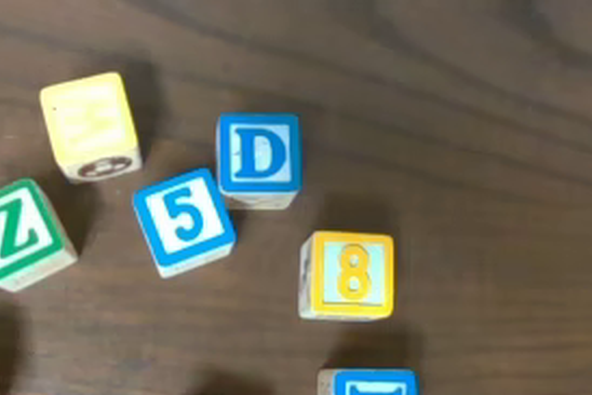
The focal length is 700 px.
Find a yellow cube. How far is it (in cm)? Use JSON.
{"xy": [85, 104], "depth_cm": 25.9}
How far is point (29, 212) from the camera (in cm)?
25.0
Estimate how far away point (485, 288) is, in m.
0.30
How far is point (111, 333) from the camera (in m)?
0.28
